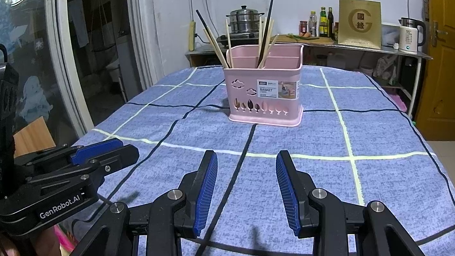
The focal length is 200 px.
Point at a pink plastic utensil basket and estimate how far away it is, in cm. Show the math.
Position in the image: (263, 96)
Opposite edges: (226, 85), (299, 85)
Apparent span = 299 - 226 = 73 px
Real span ≈ 13.7 cm
Distance from the camera = focal length × real span / apparent span = 200 × 13.7 / 73 = 37.5 cm
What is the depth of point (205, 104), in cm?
48.3
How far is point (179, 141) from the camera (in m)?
0.349
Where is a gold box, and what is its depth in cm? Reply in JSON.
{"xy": [359, 27], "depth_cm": 102.0}
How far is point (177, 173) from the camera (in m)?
0.273
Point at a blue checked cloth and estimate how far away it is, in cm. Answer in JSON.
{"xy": [361, 149], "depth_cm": 27.2}
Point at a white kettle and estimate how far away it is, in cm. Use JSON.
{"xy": [408, 43], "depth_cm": 91.3}
